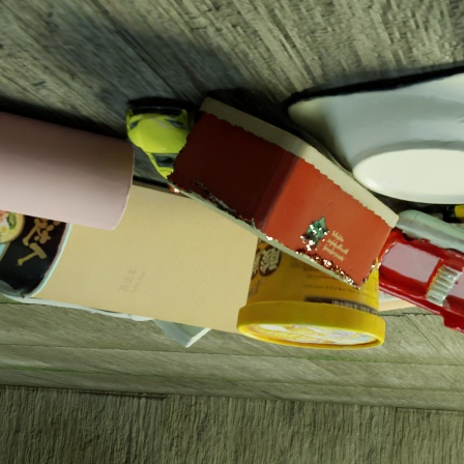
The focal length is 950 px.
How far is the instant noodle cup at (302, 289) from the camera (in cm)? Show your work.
Edges: (240, 308), (384, 340)
Physical size ≈ 11.9 cm
Size in pixels = sqrt((384 - 240)^2 + (340 - 308)^2) = 148 px
Depth = focal length * physical size / size in pixels = 950 * 11.9 / 148 = 76.4 cm
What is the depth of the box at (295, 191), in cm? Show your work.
Edges: (188, 134), (385, 245)
Physical size ≈ 15.0 cm
Size in pixels = sqrt((385 - 188)^2 + (245 - 134)^2) = 226 px
Depth = focal length * physical size / size in pixels = 950 * 15.0 / 226 = 63.1 cm
